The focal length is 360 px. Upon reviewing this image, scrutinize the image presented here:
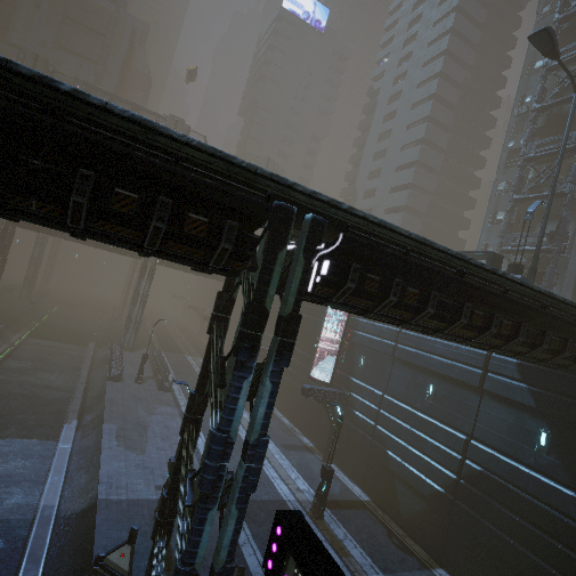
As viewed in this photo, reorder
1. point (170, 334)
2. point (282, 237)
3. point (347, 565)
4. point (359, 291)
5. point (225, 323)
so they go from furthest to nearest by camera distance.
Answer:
point (170, 334) > point (347, 565) > point (225, 323) > point (359, 291) > point (282, 237)

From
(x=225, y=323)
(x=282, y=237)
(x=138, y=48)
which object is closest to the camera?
(x=282, y=237)

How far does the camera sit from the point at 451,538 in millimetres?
16838

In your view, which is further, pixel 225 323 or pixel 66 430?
pixel 66 430

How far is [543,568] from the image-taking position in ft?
44.1

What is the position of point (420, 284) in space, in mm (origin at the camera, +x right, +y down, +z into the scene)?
(3564, -92, 9926)

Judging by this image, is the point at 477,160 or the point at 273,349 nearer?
the point at 273,349

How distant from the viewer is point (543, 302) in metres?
11.7

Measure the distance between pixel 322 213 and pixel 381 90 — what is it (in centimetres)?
5999

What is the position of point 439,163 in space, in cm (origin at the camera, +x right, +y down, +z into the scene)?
(1995, -1639, 4852)

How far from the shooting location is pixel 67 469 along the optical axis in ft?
59.3

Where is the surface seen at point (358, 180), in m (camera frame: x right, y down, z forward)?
(11.12, -16.93, 57.89)

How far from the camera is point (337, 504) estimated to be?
64.8 feet

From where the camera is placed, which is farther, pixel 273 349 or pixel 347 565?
pixel 347 565

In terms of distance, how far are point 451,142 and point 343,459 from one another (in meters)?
43.4

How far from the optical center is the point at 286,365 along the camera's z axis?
337 inches

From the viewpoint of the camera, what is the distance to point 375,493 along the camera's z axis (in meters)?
21.3

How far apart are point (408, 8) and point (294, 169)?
102 feet

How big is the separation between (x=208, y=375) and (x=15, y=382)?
80.2ft

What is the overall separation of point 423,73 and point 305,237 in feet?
175

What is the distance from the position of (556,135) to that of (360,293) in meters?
34.0

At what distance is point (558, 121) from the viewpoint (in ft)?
101

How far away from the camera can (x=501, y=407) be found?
53.7ft
